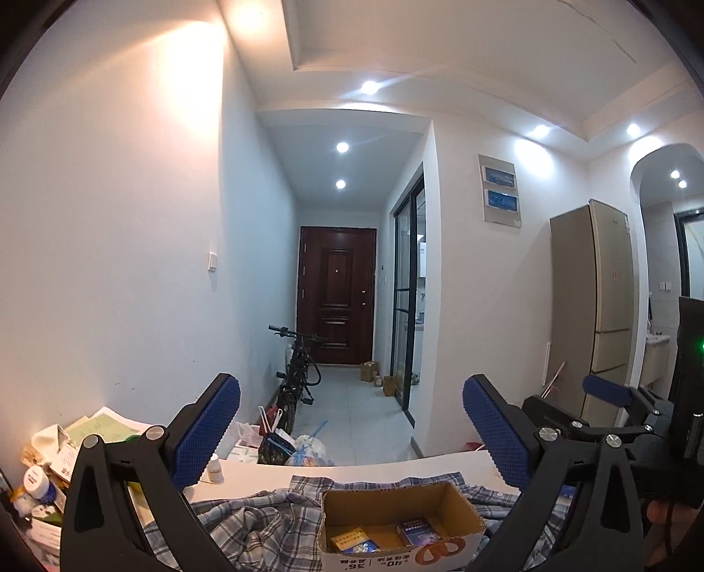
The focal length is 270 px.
i need the depth for the spot at <536, 354> Answer: 1.57 m.
Has the spot at <530, 367> got more than 3 m of space between it and the camera? Answer: No.
Check whether the distance from the camera to the spot at <236, 106> exceeds 2 m. Answer: No.
